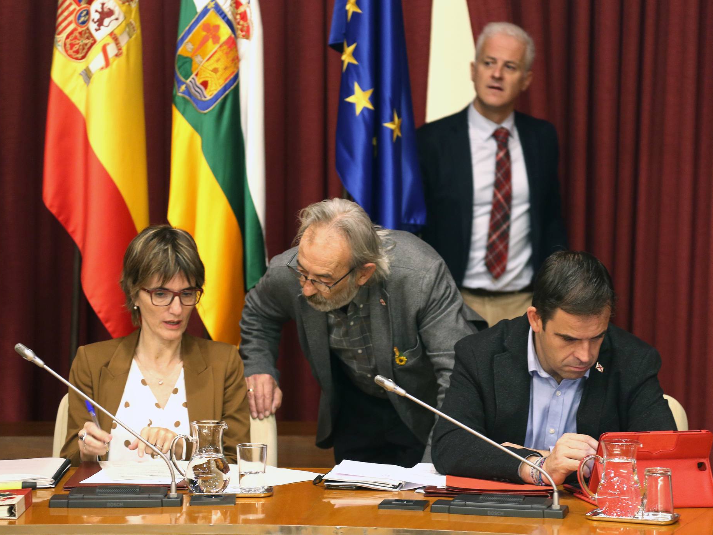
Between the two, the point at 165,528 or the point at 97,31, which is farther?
the point at 97,31

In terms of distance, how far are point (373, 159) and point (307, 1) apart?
1.30m

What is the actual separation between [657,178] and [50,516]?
465 cm

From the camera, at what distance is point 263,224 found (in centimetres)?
730

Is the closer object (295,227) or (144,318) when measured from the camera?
(144,318)

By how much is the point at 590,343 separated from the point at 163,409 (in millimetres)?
1510

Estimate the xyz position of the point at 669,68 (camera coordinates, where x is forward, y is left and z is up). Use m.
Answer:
(7.85, -1.35, 0.86)

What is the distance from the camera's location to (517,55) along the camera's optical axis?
7.21 m

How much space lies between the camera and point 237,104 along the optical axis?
7.31 meters

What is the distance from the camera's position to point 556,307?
14.5ft

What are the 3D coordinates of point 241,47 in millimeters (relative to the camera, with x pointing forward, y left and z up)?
(7283, 459, 882)

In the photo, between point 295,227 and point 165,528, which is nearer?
point 165,528

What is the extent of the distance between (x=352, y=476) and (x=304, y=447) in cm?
292

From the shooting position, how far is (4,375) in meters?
8.25

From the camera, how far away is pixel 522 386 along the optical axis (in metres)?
4.78

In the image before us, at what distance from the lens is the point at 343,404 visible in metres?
6.30

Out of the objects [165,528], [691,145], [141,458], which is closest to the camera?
[165,528]

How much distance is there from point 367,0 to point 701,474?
3526 mm

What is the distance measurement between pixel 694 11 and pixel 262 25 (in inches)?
73.0

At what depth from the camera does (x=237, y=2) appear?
284 inches

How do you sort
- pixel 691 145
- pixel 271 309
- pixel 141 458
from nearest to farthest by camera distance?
pixel 141 458 < pixel 271 309 < pixel 691 145

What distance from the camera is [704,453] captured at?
13.1 ft

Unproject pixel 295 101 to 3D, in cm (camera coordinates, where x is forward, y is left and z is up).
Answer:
(854, 29, 78)
